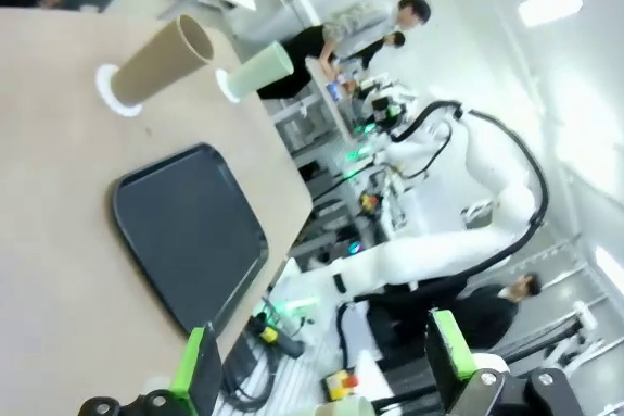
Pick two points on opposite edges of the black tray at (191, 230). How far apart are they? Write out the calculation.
True size ≈ 26.3 cm
Opposite edges: (155, 163), (234, 308)
Apparent size = √((234 − 155)² + (308 − 163)²) = 165 px
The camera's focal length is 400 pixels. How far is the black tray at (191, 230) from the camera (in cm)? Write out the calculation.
Distance = focal length × true size / apparent size = 400 × 26.3 / 165 = 63.8 cm
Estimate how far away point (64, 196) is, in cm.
41.0
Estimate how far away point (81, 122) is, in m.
0.477
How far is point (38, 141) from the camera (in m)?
0.398
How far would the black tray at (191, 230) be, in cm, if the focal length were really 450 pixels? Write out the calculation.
Distance = focal length × true size / apparent size = 450 × 26.3 / 165 = 71.7 cm
